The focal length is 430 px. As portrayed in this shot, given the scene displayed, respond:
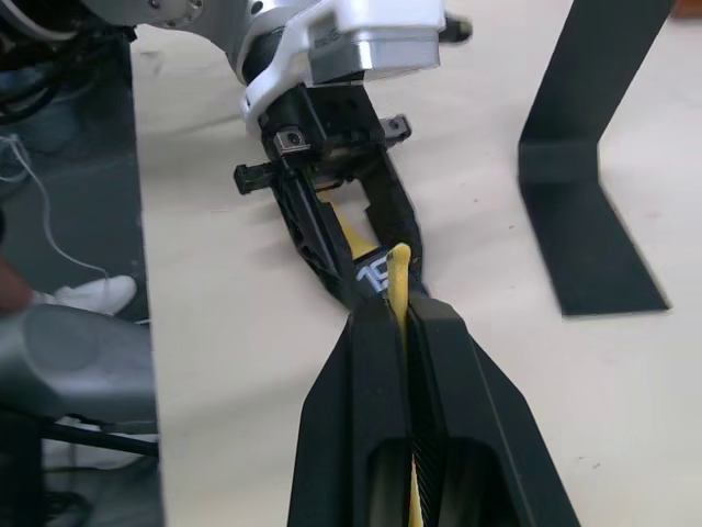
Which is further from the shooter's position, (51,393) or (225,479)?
(51,393)

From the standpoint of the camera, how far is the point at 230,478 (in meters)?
0.171

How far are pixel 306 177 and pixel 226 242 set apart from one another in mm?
66

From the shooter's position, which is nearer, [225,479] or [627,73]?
[225,479]

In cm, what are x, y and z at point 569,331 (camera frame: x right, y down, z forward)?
(10.5, 3.3, 20.8)

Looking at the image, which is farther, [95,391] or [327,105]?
[95,391]

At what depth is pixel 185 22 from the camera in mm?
230

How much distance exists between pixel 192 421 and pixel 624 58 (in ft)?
0.927

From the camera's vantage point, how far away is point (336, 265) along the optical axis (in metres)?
0.197

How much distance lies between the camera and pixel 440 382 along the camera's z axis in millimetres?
65

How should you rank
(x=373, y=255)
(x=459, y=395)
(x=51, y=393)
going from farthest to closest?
(x=51, y=393) → (x=373, y=255) → (x=459, y=395)

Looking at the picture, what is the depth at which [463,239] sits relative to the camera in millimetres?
242

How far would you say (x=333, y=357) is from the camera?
0.248ft

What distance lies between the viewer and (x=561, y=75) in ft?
0.786

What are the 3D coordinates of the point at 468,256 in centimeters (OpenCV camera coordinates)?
(6.4, -0.3, 23.5)

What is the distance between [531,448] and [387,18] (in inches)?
5.63

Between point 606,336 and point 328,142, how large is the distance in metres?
0.160

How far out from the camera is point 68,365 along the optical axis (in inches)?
13.68

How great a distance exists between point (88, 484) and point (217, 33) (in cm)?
89.9

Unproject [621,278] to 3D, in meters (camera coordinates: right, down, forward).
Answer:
(0.142, 0.008, 0.226)

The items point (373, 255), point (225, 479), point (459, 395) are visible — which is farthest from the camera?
point (373, 255)

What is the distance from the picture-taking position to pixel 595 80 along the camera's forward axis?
0.242 metres

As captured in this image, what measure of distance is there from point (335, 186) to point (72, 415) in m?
0.300
